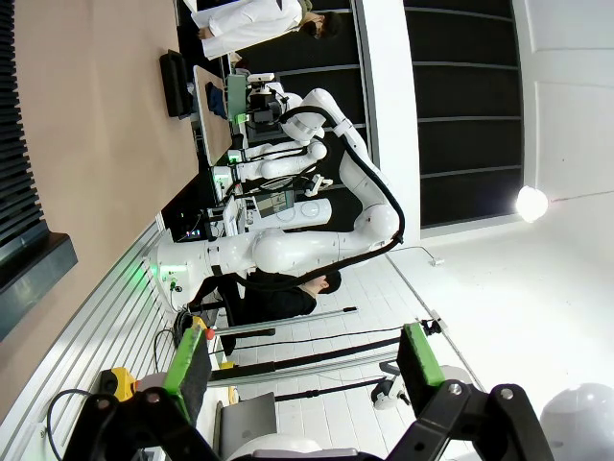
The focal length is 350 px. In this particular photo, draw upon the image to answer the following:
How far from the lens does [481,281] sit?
4228 mm

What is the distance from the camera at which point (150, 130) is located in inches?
25.64

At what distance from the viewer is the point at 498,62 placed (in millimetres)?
4695

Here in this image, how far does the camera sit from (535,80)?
4473 millimetres

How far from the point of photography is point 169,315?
0.959 meters

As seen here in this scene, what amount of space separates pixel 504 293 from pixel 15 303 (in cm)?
465.8

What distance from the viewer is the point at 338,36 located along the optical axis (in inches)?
172.89

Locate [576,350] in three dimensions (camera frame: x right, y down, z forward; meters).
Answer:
(2.856, 1.207, 2.738)

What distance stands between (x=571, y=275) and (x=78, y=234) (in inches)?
209.36

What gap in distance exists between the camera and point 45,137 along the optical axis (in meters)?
0.295

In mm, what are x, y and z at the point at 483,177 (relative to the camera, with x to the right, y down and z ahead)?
(3070, -1019, 5448)

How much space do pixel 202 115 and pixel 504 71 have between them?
17.647ft

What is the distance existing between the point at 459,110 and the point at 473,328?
11.273ft

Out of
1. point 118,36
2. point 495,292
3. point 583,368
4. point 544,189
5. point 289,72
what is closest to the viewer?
point 118,36

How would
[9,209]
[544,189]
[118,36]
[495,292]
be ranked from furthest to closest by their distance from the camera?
[544,189] → [495,292] → [118,36] → [9,209]

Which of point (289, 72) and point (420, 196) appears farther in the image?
point (420, 196)

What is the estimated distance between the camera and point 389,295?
437.2 centimetres

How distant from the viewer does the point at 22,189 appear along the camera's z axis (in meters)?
0.230

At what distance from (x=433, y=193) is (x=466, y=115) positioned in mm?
1424

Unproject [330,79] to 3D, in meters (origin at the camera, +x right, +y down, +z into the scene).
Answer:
(0.348, -2.246, 4.640)

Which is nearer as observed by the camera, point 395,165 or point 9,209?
point 9,209

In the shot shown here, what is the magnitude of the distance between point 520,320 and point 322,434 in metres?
2.545
